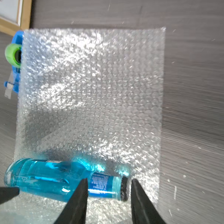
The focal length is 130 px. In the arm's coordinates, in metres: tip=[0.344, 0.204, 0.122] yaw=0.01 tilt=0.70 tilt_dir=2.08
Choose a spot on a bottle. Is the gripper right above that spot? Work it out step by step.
Bottle: at (47, 176)
Going straight down, the gripper lands at: (139, 158)
Error right in the image: about -0.135 m
Error up in the image: about -0.030 m
Image right, in the arm's axes = (cos(yaw), sin(yaw)) = (cos(0.01), sin(0.01)) = (1.000, 0.010)
Image up, in the arm's axes = (-sin(yaw), cos(yaw)) = (-0.010, 1.000)
Move = error right * image right + error up * image up = -0.135 * (1.000, 0.010) + (-0.030) * (-0.010, 1.000) = (-0.135, -0.031) m
Goal = tip + move = (0.344, 0.204) + (-0.135, -0.031) = (0.209, 0.173) m
Length of the move = sqrt((-0.135)^2 + (-0.031)^2) = 0.139 m
Lined up (within 0.02 m)? 0.139 >= 0.02, so no
